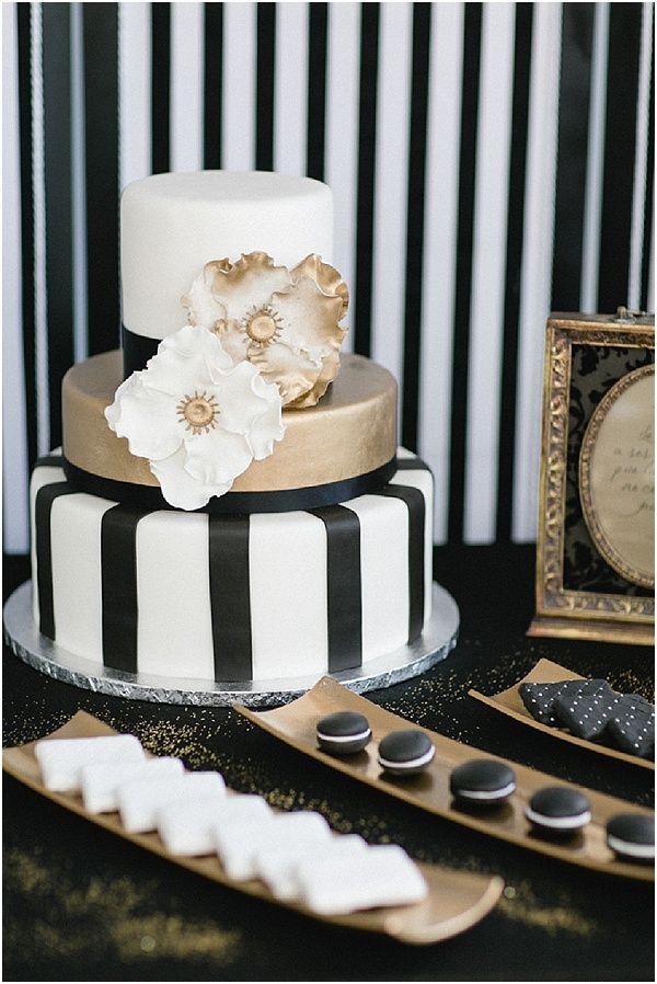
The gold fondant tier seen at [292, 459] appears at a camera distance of 1.38 meters.
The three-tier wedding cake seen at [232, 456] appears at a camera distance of 1.35 meters.
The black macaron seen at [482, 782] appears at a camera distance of 1.22 meters.
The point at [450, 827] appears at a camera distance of 1.24 meters.
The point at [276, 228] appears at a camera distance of 1.37 meters.
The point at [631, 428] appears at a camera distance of 1.47 meters.
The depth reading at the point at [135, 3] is 1.67 meters.
